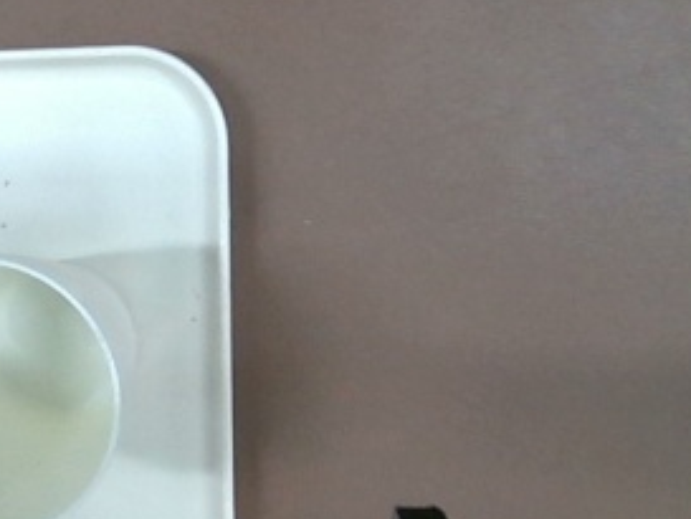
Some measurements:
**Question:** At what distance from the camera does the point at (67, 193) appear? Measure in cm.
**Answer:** approximately 32.6 cm

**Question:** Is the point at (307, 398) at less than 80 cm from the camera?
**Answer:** yes

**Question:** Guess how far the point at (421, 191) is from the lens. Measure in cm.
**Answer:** approximately 33.3 cm

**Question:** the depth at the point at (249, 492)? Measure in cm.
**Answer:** approximately 34.3 cm

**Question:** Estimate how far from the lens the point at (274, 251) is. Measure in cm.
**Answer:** approximately 33.4 cm

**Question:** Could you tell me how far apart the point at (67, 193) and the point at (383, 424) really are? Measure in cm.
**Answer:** approximately 13.2 cm

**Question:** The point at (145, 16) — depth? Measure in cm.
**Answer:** approximately 32.3 cm

